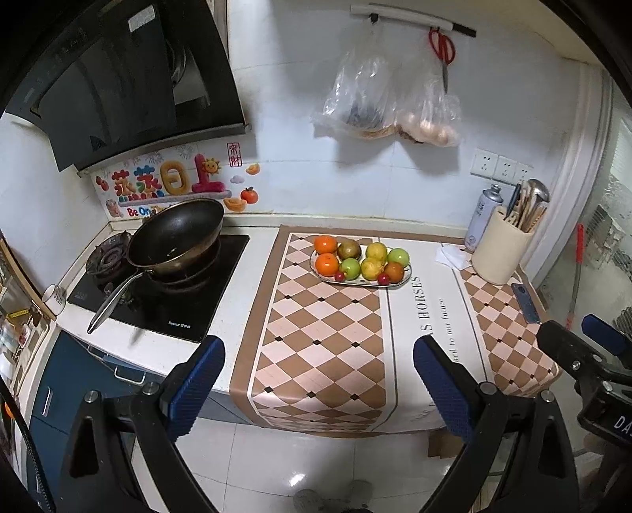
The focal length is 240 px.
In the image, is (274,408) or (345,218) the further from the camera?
(345,218)

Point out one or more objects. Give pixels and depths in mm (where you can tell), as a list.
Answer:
- black wok (177, 236): 681 mm
- cream utensil holder (502, 252): 552 mm
- spray can (484, 215): 637 mm
- dark phone (525, 302)
- oval white plate (406, 274): 628 mm
- brown kiwi (349, 249): 646 mm

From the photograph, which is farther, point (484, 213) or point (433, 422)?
point (484, 213)

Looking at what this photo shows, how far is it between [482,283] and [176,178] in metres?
1.08

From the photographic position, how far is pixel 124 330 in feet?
1.65

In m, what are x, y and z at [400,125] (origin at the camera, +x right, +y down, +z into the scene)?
(0.212, -0.368, 0.523)

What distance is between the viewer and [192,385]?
79 millimetres

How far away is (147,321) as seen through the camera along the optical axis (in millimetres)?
527

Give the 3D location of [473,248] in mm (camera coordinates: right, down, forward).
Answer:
(543, -67, 722)

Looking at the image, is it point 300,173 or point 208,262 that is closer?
point 208,262

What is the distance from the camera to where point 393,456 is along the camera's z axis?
2.866 ft

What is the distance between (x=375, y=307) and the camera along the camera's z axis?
57.8 cm

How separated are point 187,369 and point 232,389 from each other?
0.42 metres

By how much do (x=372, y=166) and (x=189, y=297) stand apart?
64.3 cm

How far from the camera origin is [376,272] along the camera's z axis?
1.962 ft

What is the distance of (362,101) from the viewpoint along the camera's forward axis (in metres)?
0.44

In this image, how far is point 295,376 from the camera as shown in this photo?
0.45 m

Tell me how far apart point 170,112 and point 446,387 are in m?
0.59
